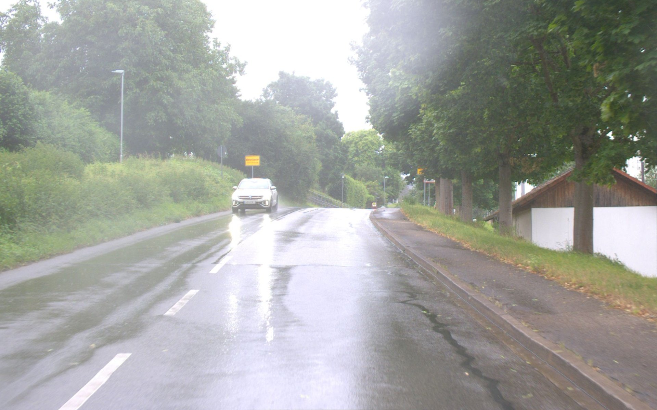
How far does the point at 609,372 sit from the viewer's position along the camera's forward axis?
8.92 meters

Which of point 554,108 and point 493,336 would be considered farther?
point 554,108

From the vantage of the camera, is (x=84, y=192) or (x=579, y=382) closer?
(x=579, y=382)

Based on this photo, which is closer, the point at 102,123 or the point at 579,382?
the point at 579,382

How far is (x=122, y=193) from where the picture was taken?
35081 millimetres

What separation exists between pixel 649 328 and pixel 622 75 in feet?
11.1

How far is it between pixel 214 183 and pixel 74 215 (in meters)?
24.0

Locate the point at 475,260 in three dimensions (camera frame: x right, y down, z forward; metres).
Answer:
(2.75, 1.09, 21.66)

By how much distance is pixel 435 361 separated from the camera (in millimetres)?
10018

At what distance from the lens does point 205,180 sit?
52073 mm

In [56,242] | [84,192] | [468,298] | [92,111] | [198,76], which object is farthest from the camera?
[198,76]

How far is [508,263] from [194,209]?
25552mm

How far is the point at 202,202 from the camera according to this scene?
47.8m

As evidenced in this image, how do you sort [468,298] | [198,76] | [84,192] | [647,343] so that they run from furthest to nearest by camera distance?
[198,76]
[84,192]
[468,298]
[647,343]

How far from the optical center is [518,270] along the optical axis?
738 inches

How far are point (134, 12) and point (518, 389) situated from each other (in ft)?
209

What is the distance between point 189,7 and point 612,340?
6501 centimetres

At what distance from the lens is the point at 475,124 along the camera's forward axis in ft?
90.0

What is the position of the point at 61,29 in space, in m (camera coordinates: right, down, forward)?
(-16.29, -10.49, 72.22)

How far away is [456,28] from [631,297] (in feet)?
32.7

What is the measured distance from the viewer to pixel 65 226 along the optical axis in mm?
25941

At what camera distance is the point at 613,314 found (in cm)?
1295

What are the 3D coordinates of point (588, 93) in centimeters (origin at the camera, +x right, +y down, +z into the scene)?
(468, -191, 2092)
